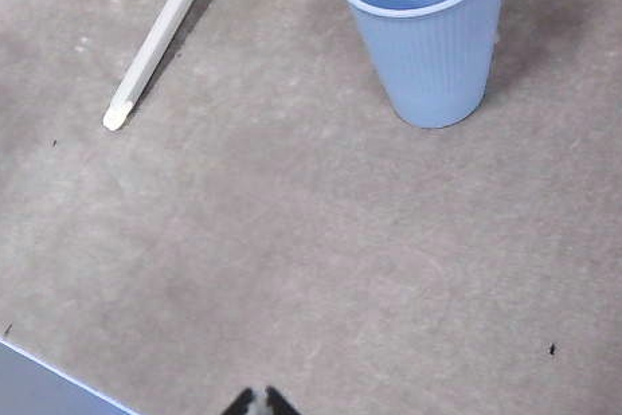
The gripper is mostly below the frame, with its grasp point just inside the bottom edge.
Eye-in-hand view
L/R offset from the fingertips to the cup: Right 0.078 meters
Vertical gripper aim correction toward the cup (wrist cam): Up
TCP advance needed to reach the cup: 0.193 meters
